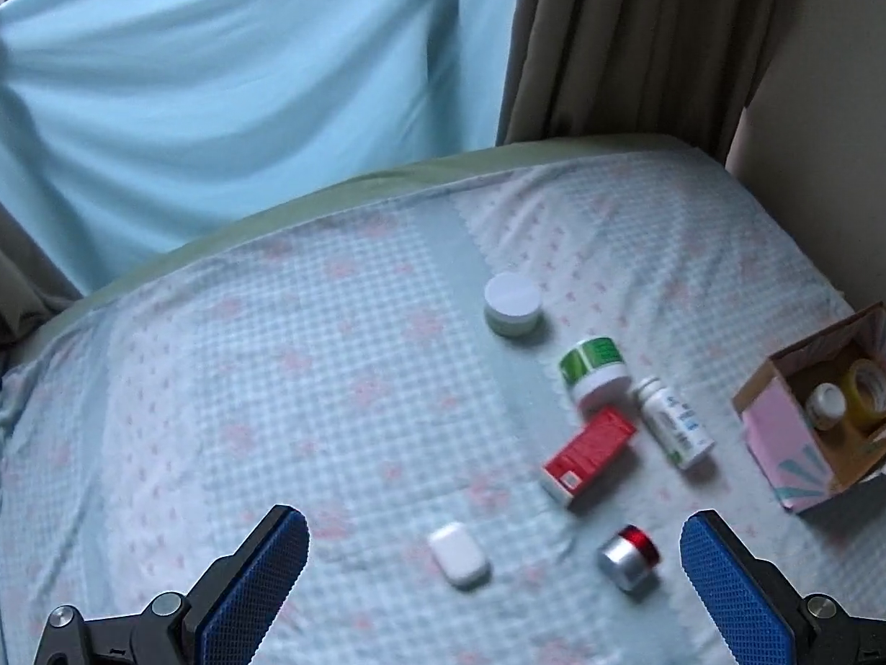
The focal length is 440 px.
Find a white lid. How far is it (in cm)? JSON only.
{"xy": [514, 300], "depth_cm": 51.7}
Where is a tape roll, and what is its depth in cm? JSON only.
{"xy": [866, 388], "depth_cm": 50.4}
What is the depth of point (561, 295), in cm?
57.1
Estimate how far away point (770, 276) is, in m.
0.611
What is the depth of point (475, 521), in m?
0.426
